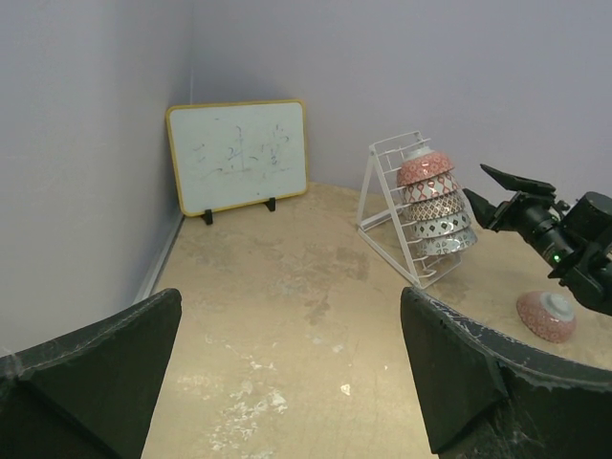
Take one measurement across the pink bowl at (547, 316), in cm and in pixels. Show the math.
Real size ≈ 9.6 cm
Opposite edges: (546, 292), (546, 339)
Apparent size = 339 - 292 = 47 px
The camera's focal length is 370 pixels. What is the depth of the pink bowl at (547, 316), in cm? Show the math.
Distance = focal length × real size / apparent size = 370 × 9.6 / 47 = 75.6 cm
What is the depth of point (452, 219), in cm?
70.6
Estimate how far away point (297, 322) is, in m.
0.654
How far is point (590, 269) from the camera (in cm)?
51.2
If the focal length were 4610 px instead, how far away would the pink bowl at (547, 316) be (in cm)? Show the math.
Distance = focal length × real size / apparent size = 4610 × 9.6 / 47 = 941.6 cm
